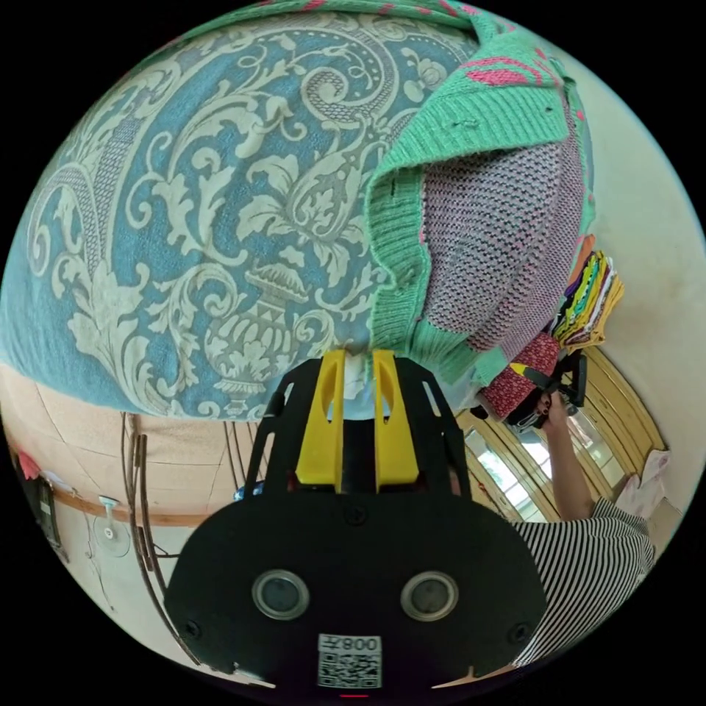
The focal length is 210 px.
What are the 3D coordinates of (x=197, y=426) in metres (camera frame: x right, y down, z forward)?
(-1.124, 0.475, 1.157)

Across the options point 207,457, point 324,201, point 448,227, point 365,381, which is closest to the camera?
point 324,201

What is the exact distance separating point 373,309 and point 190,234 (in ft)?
0.558

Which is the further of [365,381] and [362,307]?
[365,381]

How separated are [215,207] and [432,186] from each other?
0.562 ft

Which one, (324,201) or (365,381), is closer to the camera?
(324,201)

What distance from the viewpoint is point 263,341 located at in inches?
6.60

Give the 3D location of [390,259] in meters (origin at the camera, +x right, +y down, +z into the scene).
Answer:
(0.030, -0.088, 0.168)

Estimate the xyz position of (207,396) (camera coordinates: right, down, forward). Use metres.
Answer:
(-0.142, 0.034, 0.164)

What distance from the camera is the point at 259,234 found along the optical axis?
11.4 cm

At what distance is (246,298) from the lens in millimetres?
137

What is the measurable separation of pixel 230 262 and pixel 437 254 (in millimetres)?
190

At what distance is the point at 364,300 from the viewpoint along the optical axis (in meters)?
0.196

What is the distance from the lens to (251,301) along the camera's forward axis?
0.141 metres

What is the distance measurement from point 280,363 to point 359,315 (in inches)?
3.58

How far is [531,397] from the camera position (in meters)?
0.936

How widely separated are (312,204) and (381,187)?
53 millimetres

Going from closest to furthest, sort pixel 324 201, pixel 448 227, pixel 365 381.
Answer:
pixel 324 201 < pixel 448 227 < pixel 365 381

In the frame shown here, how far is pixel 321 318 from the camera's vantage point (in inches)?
7.28

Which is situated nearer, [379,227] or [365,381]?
[379,227]

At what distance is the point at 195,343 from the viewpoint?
133 mm

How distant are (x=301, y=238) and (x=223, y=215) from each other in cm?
5.8

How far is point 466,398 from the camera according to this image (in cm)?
71.5
